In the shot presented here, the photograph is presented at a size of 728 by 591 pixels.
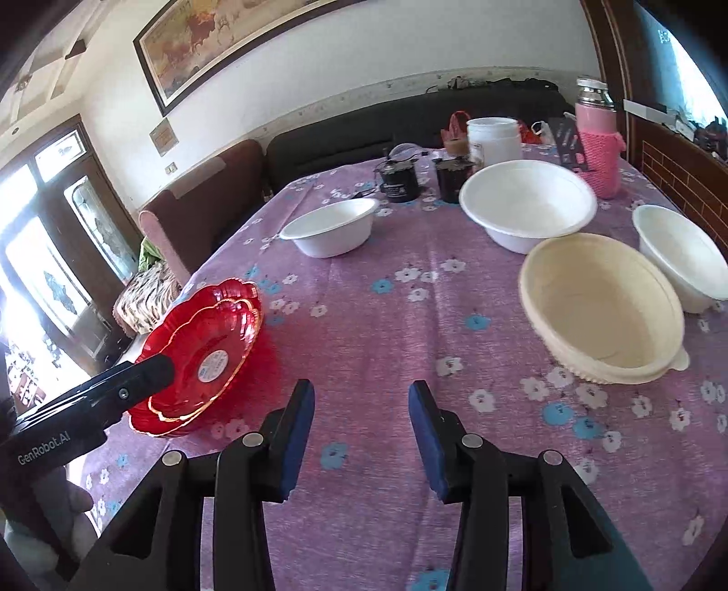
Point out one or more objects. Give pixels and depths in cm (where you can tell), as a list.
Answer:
- cream bowl (600, 309)
- plates (204, 354): 29.2 cm
- pink flask (596, 141)
- white tub (493, 136): 30.6 cm

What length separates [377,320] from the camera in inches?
10.08

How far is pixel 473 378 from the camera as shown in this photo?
0.187m

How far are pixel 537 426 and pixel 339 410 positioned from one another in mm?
144

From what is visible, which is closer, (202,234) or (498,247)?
(498,247)

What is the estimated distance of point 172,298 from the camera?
143.0cm

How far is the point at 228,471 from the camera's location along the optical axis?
60 millimetres

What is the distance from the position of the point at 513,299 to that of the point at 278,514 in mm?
257

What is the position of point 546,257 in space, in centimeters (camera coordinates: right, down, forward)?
(15.3, -4.5, 18.8)

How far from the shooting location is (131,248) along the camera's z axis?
93.90 inches

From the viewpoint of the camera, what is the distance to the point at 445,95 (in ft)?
3.470

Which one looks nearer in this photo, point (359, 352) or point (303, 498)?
point (303, 498)

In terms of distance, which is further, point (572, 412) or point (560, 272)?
point (560, 272)

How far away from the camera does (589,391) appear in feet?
0.466

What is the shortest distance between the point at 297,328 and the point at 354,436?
135mm

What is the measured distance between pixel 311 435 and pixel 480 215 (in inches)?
10.40

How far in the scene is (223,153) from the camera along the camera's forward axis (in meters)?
1.381

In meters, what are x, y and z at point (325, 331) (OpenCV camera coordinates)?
(-0.033, 0.018, 0.267)
